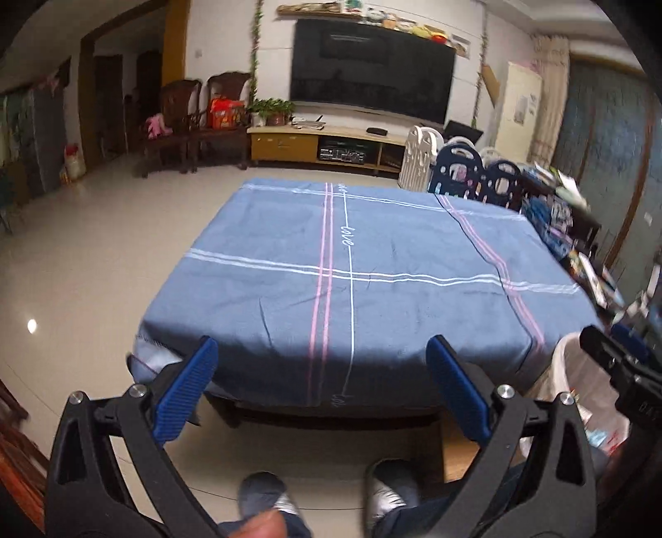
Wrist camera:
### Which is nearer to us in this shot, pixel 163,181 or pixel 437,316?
pixel 437,316

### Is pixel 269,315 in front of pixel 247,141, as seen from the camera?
yes

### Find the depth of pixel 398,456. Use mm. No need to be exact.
526

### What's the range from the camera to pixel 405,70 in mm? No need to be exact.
1924

